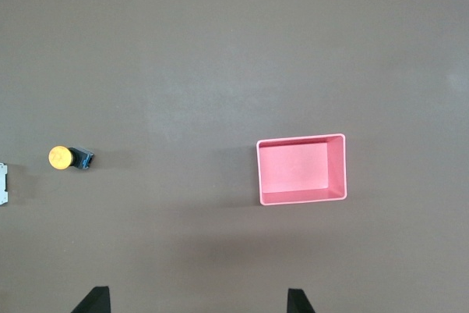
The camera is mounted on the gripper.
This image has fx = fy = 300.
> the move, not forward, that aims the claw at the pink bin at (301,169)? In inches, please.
right by 6.5, up by 1.7
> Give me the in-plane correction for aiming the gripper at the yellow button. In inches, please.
left by 10.1, up by 2.7
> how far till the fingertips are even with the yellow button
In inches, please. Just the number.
13.7
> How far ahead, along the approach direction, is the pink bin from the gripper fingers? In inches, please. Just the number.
16.0
